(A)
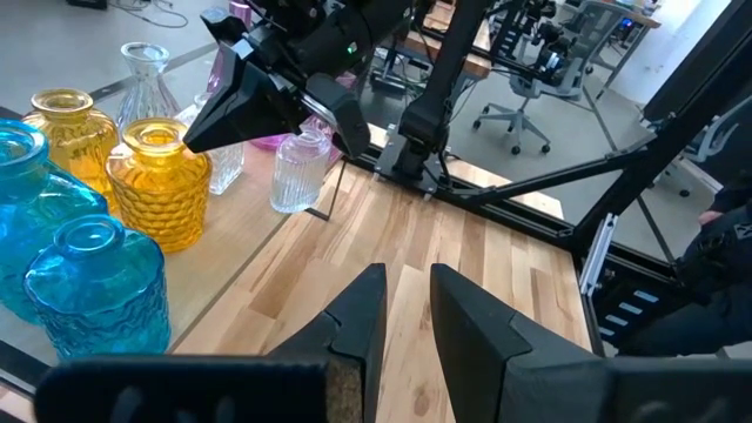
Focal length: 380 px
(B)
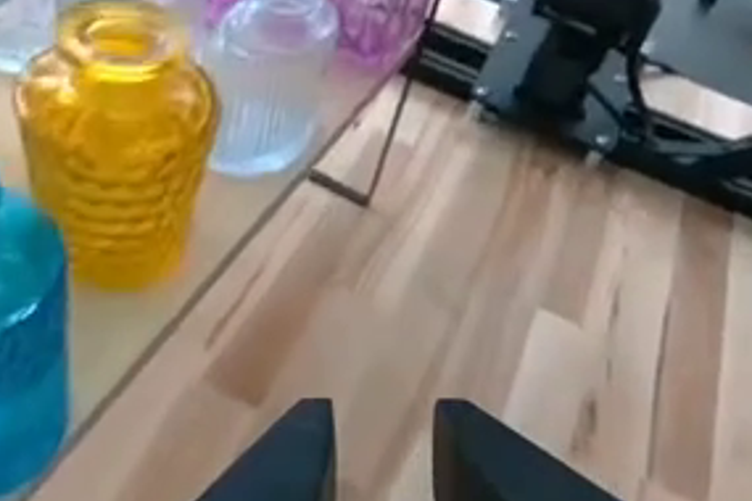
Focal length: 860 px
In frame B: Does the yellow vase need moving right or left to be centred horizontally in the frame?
right
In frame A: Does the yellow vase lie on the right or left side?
left
